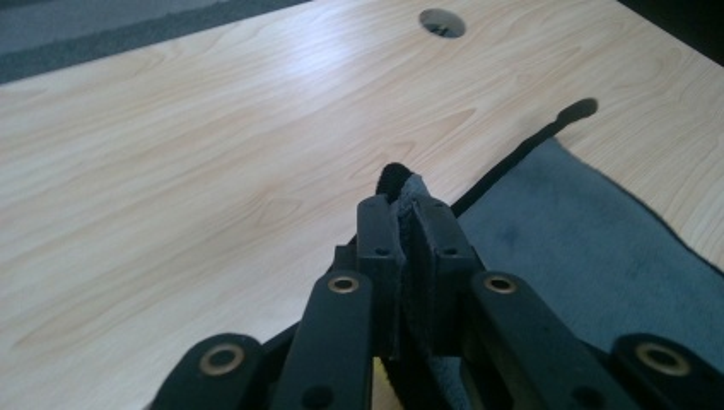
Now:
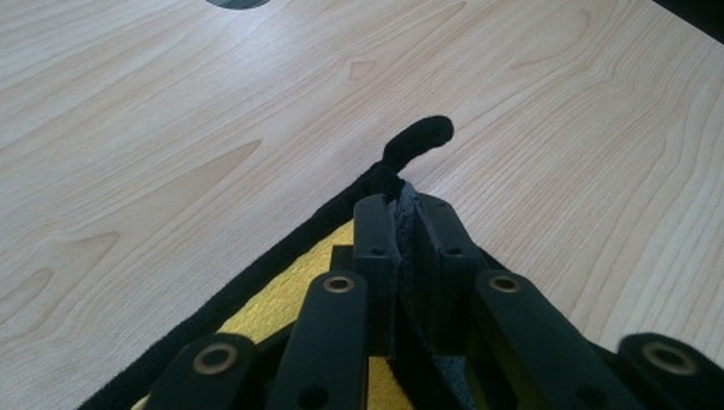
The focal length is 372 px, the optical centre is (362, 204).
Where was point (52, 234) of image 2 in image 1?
[383, 138]
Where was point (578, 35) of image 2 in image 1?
[655, 73]
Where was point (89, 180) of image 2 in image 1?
[393, 115]
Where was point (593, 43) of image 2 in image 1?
[666, 79]
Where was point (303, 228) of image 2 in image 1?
[506, 154]
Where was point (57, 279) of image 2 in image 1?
[391, 158]
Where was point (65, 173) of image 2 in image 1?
[381, 111]
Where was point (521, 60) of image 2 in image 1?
[619, 84]
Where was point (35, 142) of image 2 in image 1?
[362, 94]
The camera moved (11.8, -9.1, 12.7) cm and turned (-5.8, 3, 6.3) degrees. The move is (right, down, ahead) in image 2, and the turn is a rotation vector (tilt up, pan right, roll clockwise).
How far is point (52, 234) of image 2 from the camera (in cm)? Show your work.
In image 1: (383, 138)
Lens distortion: small
With the camera's turn undone = (383, 138) rotated by (5.8, -3, -6.3) degrees = (354, 98)
Disparity in x = 354 − 52 = 302 px
Pixels from centre = 354 − 362 = -8 px
Depth = (focal length × move right − pixels from centre × move ahead) / disparity = (372 × 11.8 − (-8) × 12.7) / 302 = (4389.6 − (-101.6)) / 302 = 4491.2 / 302 = 14.9 cm
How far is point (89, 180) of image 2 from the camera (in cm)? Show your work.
In image 1: (393, 115)
Lens distortion: small
With the camera's turn undone = (393, 115) rotated by (5.8, -3, -6.3) degrees = (362, 72)
Disparity in x = 362 − 89 = 273 px
Pixels from centre = 362 − 362 = 0 px
Depth = (focal length × move right − pixels from centre × move ahead) / disparity = (372 × 11.8 − 0 × 12.7) / 273 = (4389.6 − 0) / 273 = 4389.6 / 273 = 16.1 cm
